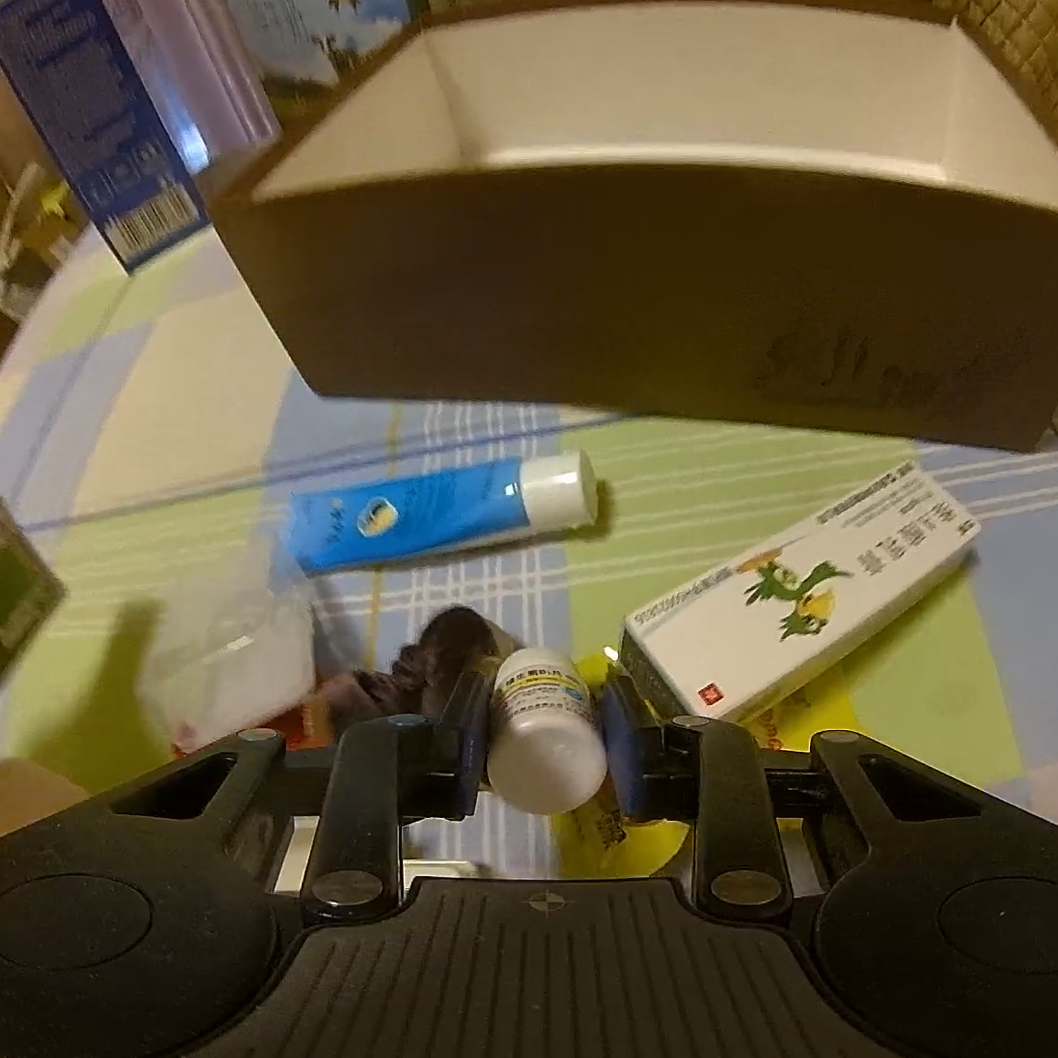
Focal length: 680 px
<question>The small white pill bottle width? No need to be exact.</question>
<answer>19 mm</answer>
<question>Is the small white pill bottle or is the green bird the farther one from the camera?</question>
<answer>the green bird</answer>
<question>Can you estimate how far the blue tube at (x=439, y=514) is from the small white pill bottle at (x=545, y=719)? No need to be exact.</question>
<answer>154 mm</answer>
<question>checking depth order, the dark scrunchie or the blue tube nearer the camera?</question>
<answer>the dark scrunchie</answer>
